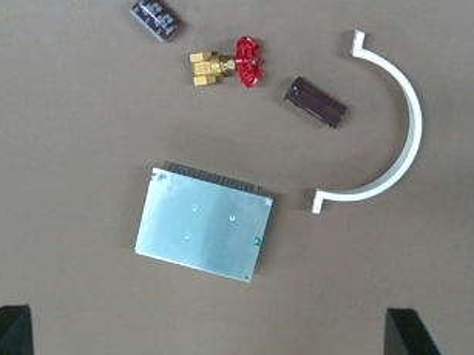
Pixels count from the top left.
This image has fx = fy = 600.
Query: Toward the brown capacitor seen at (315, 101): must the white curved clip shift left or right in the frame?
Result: left
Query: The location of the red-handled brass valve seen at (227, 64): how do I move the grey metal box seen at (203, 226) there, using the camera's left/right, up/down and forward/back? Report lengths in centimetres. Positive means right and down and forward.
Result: [+2.7, -17.0, -1.7]
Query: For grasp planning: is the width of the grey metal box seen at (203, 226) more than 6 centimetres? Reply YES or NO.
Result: YES.
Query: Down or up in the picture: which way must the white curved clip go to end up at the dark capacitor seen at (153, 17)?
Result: up
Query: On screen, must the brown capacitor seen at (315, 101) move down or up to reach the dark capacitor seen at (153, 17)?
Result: up
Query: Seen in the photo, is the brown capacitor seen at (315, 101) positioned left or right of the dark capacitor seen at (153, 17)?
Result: right
